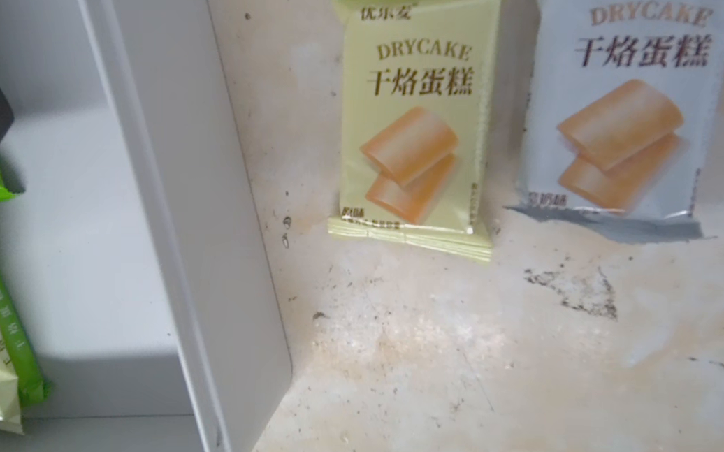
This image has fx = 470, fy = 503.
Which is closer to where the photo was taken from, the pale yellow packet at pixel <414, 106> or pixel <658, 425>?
the pale yellow packet at pixel <414, 106>
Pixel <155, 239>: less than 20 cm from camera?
yes
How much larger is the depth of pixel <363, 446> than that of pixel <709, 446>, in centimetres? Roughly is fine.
about 3 cm
